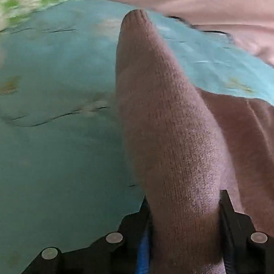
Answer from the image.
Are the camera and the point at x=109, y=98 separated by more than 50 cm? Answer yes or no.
No
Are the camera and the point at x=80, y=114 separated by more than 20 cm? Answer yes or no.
Yes
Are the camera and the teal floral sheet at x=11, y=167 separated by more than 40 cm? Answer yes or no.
No
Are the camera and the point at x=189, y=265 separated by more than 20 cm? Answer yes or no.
No
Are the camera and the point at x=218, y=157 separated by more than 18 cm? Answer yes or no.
No
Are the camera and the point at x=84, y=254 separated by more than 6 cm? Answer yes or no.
Yes
